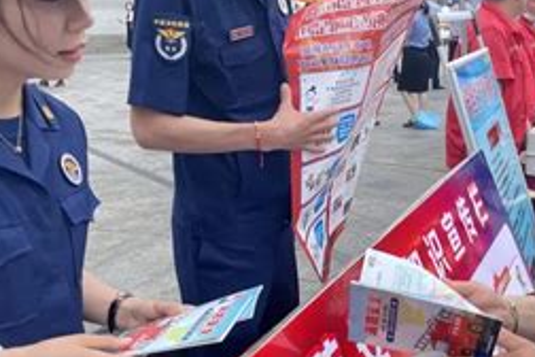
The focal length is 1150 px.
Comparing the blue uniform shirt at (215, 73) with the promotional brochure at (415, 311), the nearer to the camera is the promotional brochure.
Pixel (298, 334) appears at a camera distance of 5.0ft.
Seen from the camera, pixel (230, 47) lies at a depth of 6.7ft.
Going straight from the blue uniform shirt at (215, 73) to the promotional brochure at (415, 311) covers 2.8ft.
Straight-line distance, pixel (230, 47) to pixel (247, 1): 0.4ft.
